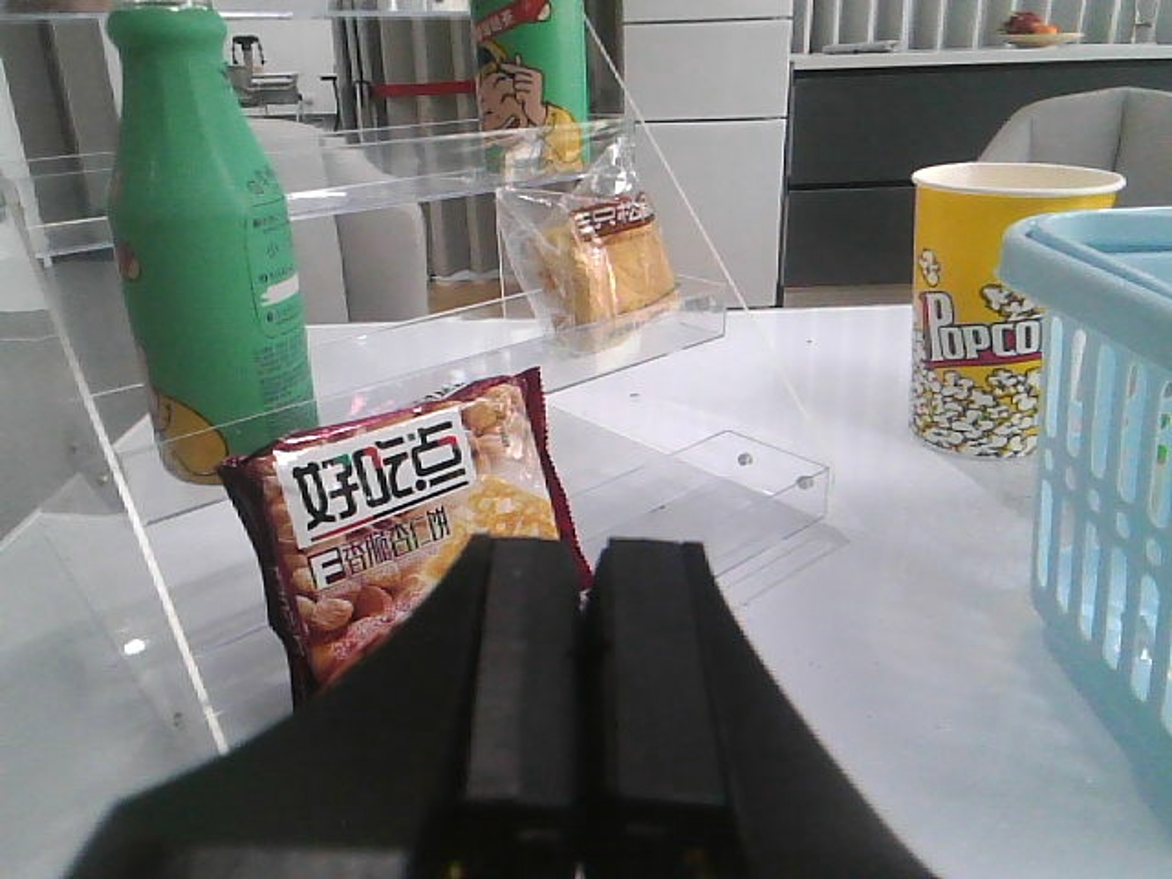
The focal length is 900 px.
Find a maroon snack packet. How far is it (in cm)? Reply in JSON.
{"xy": [394, 531], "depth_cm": 35.4}
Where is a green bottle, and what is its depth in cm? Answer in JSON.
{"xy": [204, 240], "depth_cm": 33.3}
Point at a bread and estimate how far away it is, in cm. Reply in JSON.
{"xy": [596, 266], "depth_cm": 48.2}
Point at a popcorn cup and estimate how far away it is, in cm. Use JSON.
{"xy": [989, 303], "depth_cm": 55.0}
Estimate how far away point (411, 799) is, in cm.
6.5
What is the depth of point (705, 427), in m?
0.659
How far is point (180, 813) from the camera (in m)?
0.061
